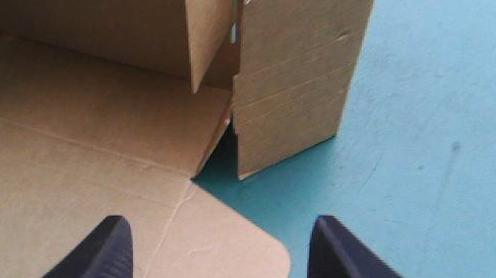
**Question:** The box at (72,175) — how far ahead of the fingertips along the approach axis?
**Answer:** about 0.278m

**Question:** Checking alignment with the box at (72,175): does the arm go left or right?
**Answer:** left

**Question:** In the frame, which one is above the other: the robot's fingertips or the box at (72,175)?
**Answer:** the box at (72,175)

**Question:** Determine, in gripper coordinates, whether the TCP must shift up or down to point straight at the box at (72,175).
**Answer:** down

